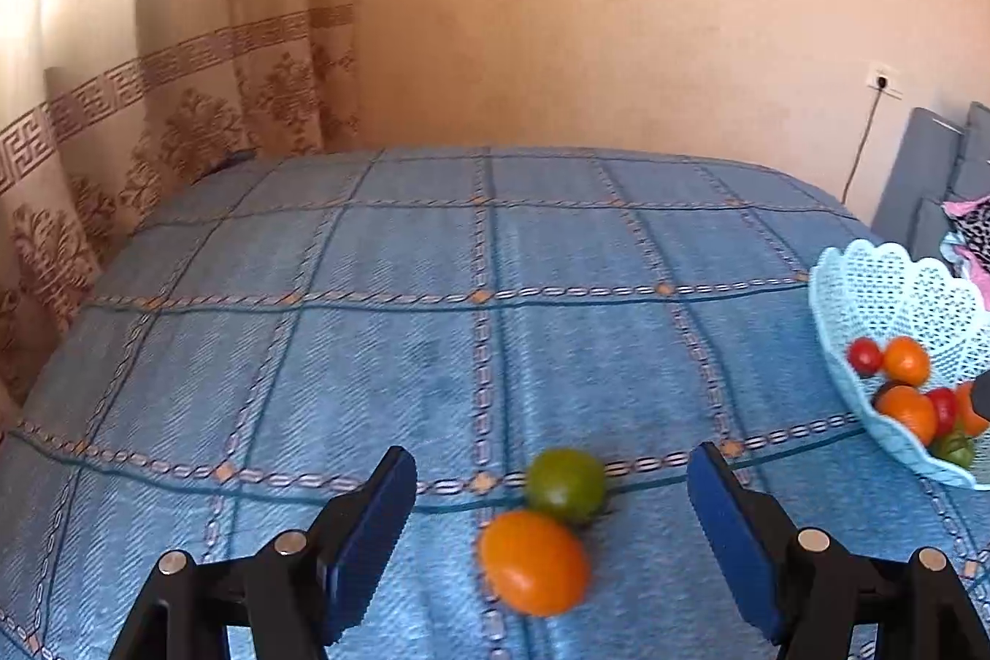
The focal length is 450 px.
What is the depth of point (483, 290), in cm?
28.9
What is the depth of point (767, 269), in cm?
33.4
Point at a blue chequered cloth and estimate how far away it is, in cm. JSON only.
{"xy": [477, 309], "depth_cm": 27.5}
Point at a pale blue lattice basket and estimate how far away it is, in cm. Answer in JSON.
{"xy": [862, 290], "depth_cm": 28.4}
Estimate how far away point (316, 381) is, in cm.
21.7
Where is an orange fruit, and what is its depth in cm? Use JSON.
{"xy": [534, 563], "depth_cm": 14.1}
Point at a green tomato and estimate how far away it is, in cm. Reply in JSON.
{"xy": [566, 481], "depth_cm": 16.8}
